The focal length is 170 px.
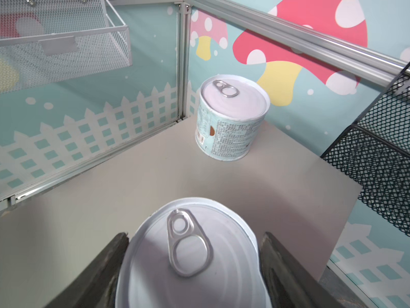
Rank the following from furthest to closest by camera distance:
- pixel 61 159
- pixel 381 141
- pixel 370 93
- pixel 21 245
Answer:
1. pixel 61 159
2. pixel 370 93
3. pixel 381 141
4. pixel 21 245

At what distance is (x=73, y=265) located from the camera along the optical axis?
0.130m

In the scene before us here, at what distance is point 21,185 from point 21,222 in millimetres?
593

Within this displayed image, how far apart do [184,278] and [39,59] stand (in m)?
0.388

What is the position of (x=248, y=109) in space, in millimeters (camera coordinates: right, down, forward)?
(43, -43, 174)

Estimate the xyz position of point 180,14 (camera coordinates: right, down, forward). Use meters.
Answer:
(-0.078, -0.412, 0.522)

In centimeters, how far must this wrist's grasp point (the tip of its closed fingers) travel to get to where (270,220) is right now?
10.4

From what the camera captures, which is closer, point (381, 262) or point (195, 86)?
point (381, 262)

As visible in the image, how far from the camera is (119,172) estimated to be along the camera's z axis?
0.181 meters

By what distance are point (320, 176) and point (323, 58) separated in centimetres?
22.2

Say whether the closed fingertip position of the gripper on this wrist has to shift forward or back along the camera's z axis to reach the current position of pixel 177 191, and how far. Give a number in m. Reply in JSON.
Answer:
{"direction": "forward", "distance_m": 0.082}

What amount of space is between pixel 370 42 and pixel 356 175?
22.3cm

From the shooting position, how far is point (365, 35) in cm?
29.0

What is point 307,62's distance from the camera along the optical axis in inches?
14.36

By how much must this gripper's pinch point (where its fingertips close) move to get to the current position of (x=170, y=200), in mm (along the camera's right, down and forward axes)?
(-28, -4, 75)

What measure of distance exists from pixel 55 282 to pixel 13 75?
0.332 m

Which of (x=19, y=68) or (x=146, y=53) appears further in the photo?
(x=146, y=53)

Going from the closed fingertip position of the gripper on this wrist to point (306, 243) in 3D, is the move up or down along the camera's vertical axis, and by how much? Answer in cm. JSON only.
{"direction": "down", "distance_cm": 2.9}

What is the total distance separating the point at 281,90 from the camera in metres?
0.429

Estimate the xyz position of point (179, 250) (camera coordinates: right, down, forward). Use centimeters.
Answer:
(-1.3, 4.5, 8.7)

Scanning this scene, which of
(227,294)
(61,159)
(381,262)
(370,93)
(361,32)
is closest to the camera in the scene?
(227,294)

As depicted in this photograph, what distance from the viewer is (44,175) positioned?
1.852 feet

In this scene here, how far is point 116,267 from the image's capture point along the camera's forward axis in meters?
0.085

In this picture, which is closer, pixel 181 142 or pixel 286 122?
pixel 181 142

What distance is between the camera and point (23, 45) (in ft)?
0.806

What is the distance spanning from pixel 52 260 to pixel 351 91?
1.572 feet

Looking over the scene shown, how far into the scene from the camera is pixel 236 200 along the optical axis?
0.595 ft
